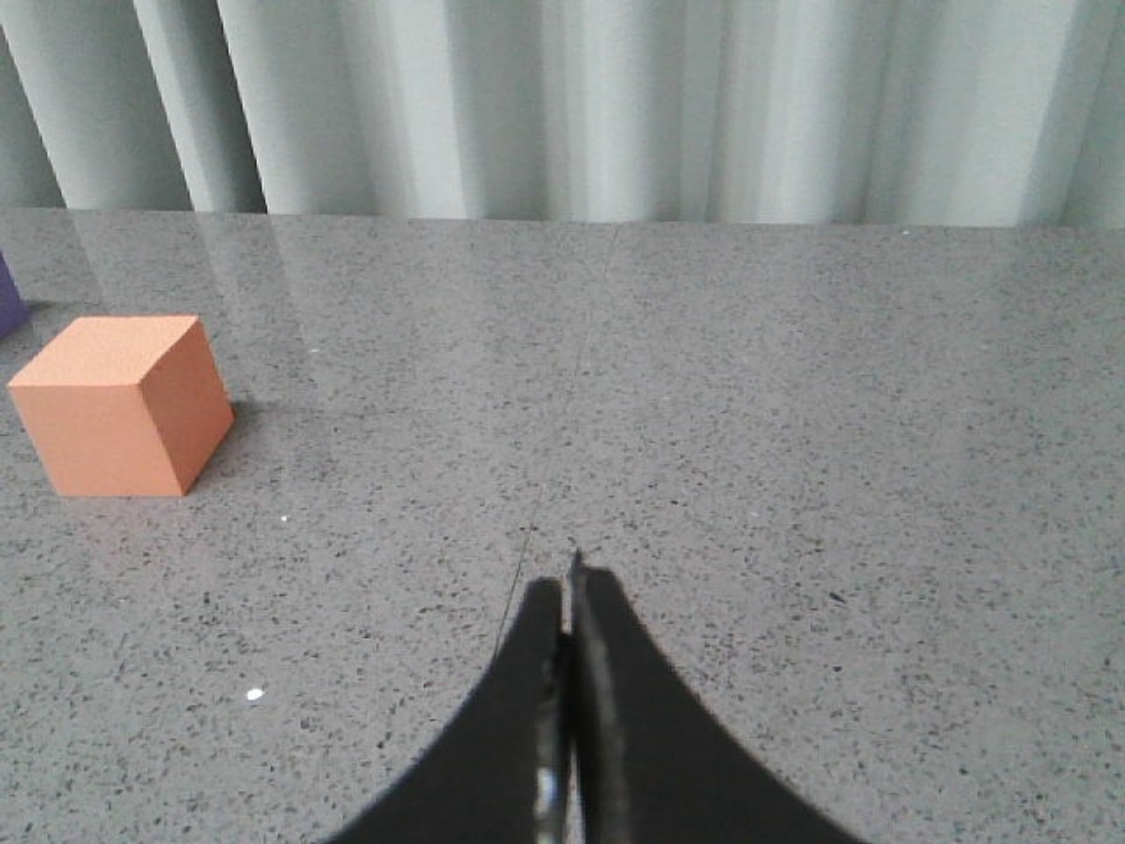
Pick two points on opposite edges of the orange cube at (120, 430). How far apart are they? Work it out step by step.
Actual span ≈ 8.3 cm
Endpoints: (118, 316), (122, 494)
Apparent span = √((122 − 118)² + (494 − 316)²) = 178 px
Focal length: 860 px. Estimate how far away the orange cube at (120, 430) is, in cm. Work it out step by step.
Depth = focal length × actual span / apparent span = 860 × 8.3 / 178 = 40.1 cm
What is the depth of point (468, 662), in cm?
31.1
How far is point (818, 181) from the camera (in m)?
0.620
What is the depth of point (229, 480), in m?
0.404
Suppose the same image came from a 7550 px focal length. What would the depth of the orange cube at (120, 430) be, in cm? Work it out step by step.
Depth = focal length × actual span / apparent span = 7550 × 8.3 / 178 = 352.1 cm
